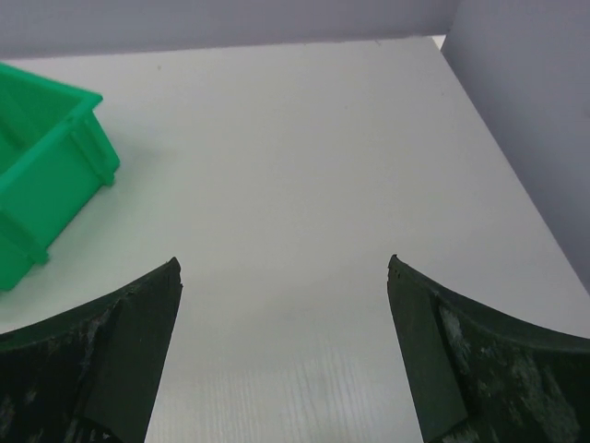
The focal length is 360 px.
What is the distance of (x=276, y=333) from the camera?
0.28 m

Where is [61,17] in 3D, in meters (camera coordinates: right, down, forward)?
(-0.277, -0.241, 0.420)

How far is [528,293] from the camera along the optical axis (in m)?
0.30

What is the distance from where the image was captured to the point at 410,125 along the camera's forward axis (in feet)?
1.33

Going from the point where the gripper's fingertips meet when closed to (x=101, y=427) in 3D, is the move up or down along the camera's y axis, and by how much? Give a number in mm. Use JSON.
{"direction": "down", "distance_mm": 31}

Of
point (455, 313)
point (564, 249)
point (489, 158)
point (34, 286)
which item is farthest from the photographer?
point (489, 158)

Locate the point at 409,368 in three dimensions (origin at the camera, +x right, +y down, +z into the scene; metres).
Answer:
(0.038, 0.049, 0.121)

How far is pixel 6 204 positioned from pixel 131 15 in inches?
11.82

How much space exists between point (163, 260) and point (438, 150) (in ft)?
0.97

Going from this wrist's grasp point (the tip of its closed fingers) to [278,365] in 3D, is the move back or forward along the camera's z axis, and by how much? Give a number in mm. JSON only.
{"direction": "forward", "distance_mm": 113}

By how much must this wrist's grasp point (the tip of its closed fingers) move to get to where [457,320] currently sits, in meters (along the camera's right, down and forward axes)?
(0.044, 0.004, -0.063)

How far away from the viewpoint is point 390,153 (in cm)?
38.0

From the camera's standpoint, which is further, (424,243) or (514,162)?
(514,162)

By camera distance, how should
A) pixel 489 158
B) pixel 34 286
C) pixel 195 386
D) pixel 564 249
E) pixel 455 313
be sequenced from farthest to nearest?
pixel 489 158, pixel 564 249, pixel 34 286, pixel 195 386, pixel 455 313

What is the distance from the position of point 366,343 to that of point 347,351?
16 mm

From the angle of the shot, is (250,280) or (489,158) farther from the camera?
(489,158)

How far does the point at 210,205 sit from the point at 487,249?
0.25 meters

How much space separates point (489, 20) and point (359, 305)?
375 mm

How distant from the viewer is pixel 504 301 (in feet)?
0.97

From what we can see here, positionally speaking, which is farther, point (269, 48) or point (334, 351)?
point (269, 48)

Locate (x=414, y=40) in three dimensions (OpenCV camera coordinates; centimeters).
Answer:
(16.2, -25.4, 49.7)

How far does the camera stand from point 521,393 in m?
0.06

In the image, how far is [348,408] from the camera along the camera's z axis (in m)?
0.25

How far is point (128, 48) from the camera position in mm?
463

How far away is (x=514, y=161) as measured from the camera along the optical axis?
1.339 ft

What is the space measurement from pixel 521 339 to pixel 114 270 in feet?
0.98

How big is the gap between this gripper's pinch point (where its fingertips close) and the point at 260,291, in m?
0.15
